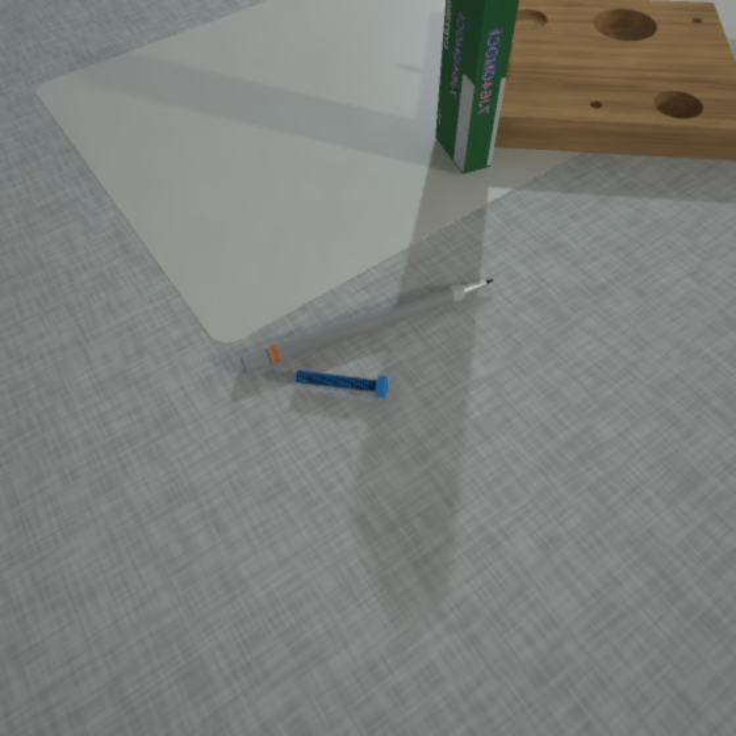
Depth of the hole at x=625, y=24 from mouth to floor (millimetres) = 11 mm
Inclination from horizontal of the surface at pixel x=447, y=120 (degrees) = 90°
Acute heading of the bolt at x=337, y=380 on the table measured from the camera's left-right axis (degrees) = 9°
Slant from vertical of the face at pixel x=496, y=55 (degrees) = 0°
